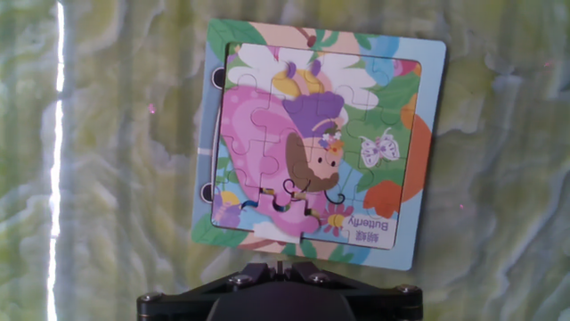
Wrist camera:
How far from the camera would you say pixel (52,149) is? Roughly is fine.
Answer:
28 centimetres
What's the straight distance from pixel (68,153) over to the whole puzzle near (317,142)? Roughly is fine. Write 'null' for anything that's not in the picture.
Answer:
17 centimetres
